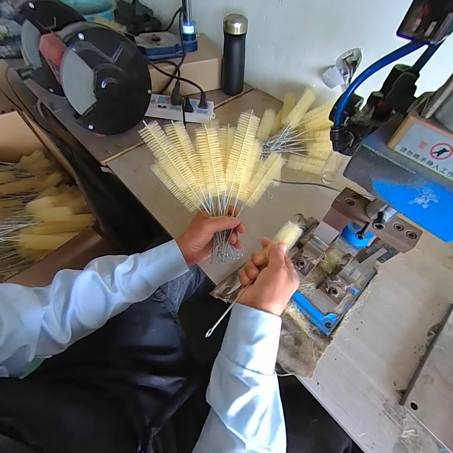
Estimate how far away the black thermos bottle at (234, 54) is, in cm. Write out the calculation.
Opposite edges: (235, 13), (232, 95)
Real size ≈ 26.4 cm
Size in pixels = √((235 - 232)² + (95 - 13)²) = 82 px
Focal length ≈ 220 px
Depth = focal length · real size / size in pixels = 220 · 26.4 / 82 = 70.8 cm
